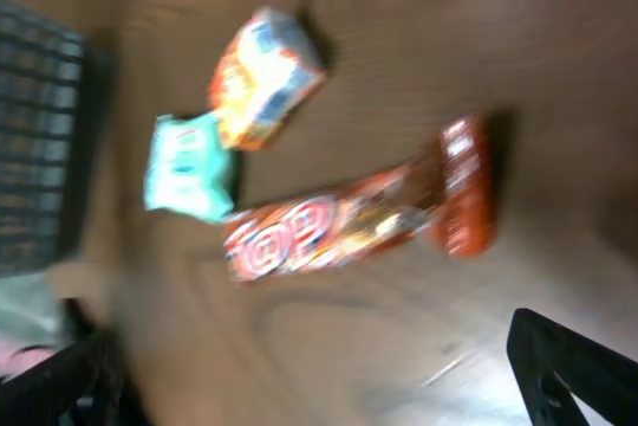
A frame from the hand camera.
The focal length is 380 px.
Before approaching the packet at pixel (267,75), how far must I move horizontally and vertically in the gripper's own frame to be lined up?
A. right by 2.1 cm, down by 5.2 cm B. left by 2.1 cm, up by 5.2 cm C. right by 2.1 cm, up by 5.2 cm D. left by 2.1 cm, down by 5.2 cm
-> B
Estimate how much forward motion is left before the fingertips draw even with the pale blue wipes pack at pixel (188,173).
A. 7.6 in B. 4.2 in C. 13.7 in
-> A
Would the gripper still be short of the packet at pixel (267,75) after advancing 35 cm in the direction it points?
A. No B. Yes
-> A
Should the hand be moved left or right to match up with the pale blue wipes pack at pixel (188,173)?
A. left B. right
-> A
